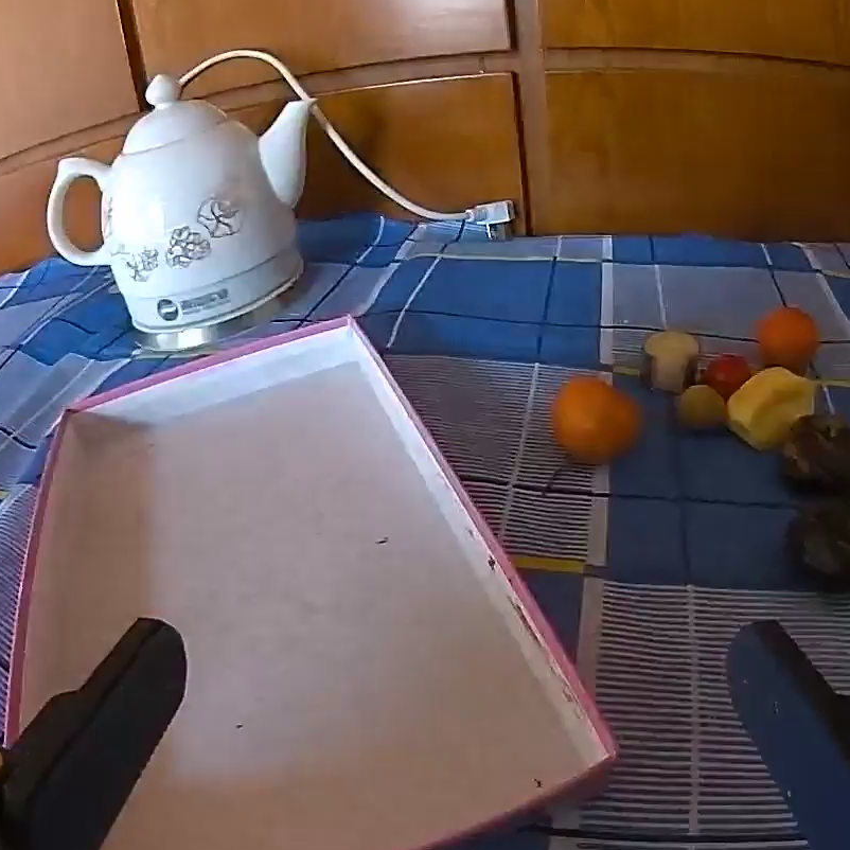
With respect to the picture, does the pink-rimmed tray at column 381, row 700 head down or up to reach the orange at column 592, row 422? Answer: up
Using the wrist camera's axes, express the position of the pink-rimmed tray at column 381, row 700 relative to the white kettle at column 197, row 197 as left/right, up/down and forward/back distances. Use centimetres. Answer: 14.9 centimetres right, then 24.8 centimetres down, then 19.0 centimetres back
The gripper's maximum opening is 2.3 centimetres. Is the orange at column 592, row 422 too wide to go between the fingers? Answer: yes
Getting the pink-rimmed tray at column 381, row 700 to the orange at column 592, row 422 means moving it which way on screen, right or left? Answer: right
